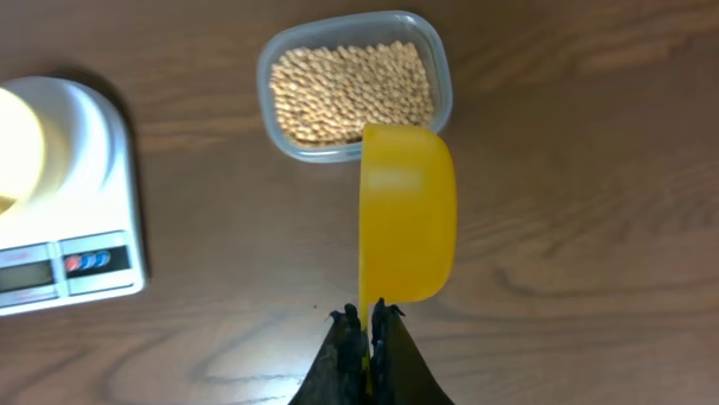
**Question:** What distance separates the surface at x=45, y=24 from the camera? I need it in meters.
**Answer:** It's 0.411 m away.

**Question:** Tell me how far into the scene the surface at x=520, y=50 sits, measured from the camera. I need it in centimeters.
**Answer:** I'd say 40.4 cm.

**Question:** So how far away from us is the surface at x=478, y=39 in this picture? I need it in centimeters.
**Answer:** Its depth is about 40.6 cm.

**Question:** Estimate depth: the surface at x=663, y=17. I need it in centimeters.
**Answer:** The camera is 40.6 cm from the surface at x=663, y=17.

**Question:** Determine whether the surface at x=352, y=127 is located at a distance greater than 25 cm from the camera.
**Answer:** Yes

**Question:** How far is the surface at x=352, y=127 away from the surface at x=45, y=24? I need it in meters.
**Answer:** Around 0.363 m.

